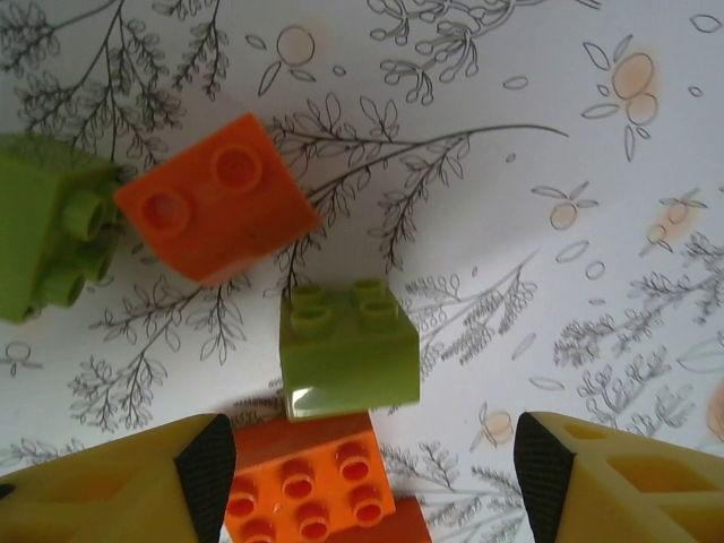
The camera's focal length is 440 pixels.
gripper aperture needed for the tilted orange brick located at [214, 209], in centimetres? 3.1 cm.
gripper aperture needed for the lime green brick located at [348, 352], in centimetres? 3.2 cm.
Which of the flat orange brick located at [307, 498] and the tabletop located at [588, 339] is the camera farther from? The tabletop.
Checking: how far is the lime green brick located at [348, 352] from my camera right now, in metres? 0.101 m.
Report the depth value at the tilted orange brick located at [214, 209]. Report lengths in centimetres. 8.6 cm.
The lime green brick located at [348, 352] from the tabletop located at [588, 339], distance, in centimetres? 9.3 cm.
